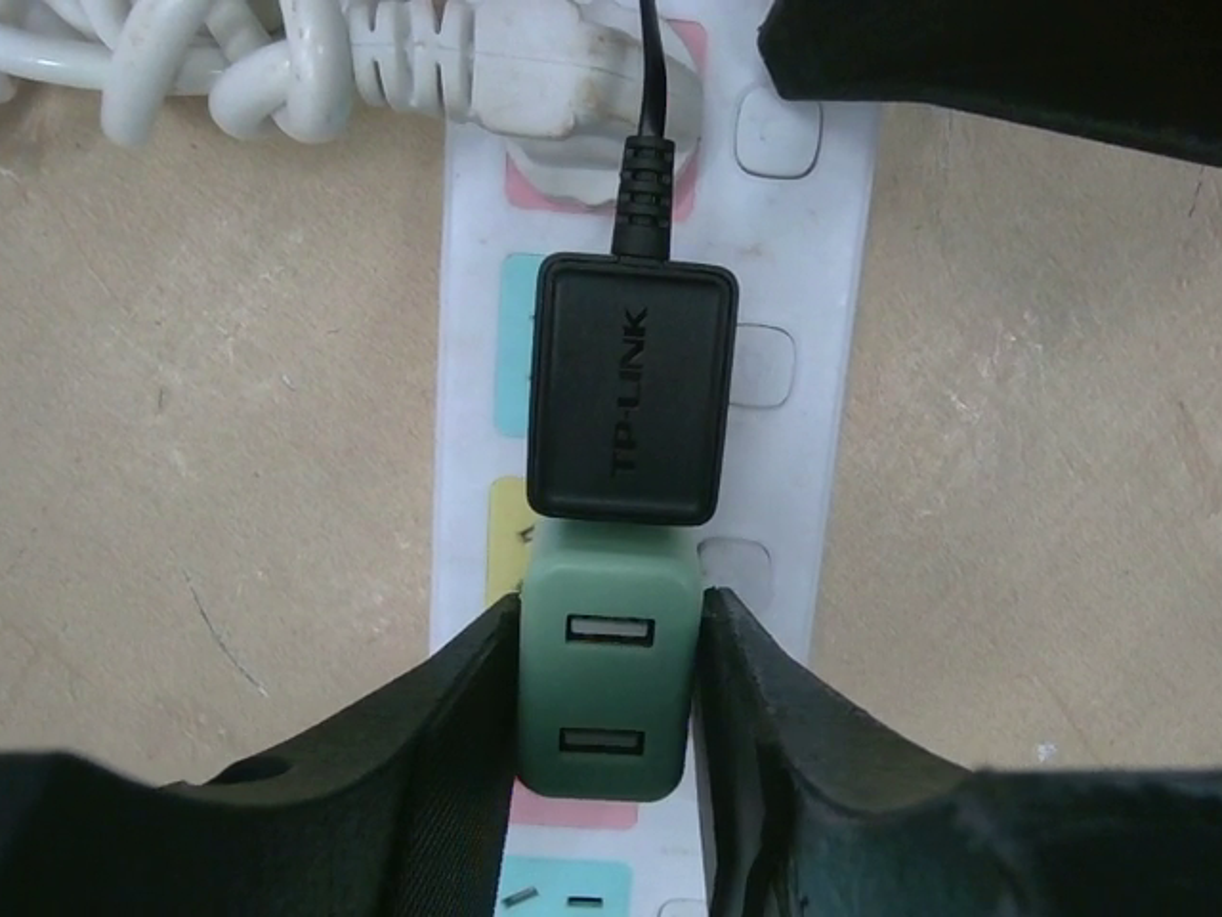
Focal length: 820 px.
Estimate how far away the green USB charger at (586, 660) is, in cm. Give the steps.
True span ≈ 2.5 cm
Edges: (520, 655), (692, 668)
Span in pixels = √((692 - 520)² + (668 - 655)²) = 172 px
Depth = focal length × true span / span in pixels = 820 × 2.5 / 172 = 11.9 cm
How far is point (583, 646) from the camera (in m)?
0.117
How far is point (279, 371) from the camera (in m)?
0.183
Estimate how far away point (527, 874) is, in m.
0.177
